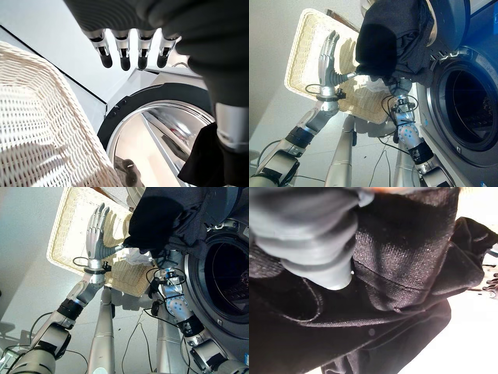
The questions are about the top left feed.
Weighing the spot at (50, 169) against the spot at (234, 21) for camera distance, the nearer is the spot at (234, 21).
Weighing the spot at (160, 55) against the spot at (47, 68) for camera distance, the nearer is the spot at (160, 55).
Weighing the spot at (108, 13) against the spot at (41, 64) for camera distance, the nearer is the spot at (108, 13).
